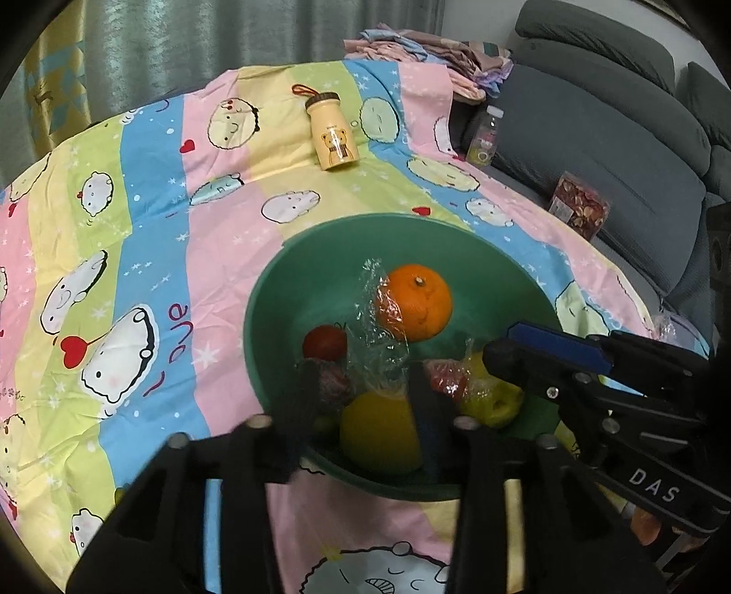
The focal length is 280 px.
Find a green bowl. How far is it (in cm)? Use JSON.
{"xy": [283, 293], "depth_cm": 18.6}
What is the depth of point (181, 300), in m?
0.250
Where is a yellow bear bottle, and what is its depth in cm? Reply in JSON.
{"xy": [331, 137], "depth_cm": 40.8}
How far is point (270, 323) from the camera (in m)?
0.168
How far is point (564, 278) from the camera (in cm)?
31.6
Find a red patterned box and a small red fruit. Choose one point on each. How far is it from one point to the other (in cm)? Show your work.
Red patterned box: at (578, 210), depth ~ 42.5 cm
Small red fruit: at (325, 343), depth ~ 20.1 cm
Offset in the image plane ~ 50.3 cm
Depth offset = 42.5 - 20.1 = 22.4 cm
Distance = sqrt(offset in the image plane**2 + depth offset**2) = sqrt(50.3**2 + 22.4**2) = 55.1 cm
